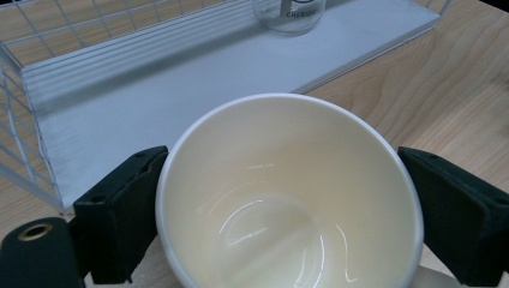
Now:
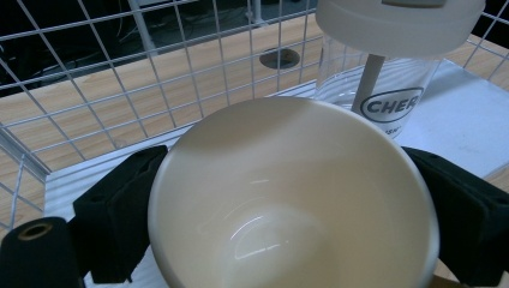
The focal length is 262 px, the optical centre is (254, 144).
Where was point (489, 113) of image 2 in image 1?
[388, 11]
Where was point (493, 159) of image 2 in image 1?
[386, 38]
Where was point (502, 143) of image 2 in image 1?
[393, 28]
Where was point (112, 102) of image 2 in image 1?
[70, 19]
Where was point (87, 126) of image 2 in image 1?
[49, 38]
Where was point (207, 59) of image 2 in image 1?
out of view
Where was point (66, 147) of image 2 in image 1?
[33, 53]
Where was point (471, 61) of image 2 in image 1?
out of view
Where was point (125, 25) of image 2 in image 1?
out of view
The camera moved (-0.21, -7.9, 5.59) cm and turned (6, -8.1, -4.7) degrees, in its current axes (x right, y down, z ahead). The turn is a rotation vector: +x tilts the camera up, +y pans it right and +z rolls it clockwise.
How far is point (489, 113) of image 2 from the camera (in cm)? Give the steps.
Match in image 1: (388, 11)
Lens distortion: small
Without the rotation = (388, 11) rotated by (-6, 8.1, 4.7) degrees = (441, 47)
Parallax in y = 47 − 113 = -66 px
Pixels from centre = 47 − 144 = -97 px
Depth = (focal length × move down − pixels from centre × move ahead) / parallax = (262 × (-7.9) − (-97) × 5.59) / (-66) = (-2069.8 − (-542.23)) / (-66) = -1527.57 / (-66) = 23.1 cm
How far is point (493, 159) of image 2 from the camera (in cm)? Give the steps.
Match in image 1: (386, 38)
Lens distortion: small
Without the rotation = (386, 38) rotated by (-6, 8.1, 4.7) degrees = (438, 74)
Parallax in y = 74 − 159 = -85 px
Pixels from centre = 74 − 144 = -70 px
Depth = (focal length × move down − pixels from centre × move ahead) / parallax = (262 × (-7.9) − (-70) × 5.59) / (-85) = (-2069.8 − (-391.3)) / (-85) = -1678.5 / (-85) = 19.7 cm
